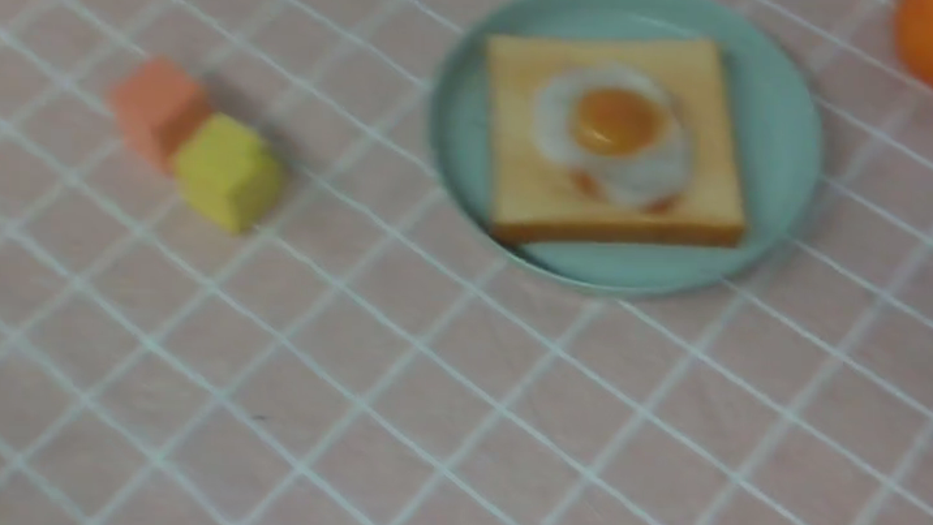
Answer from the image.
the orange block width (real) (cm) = 4.0
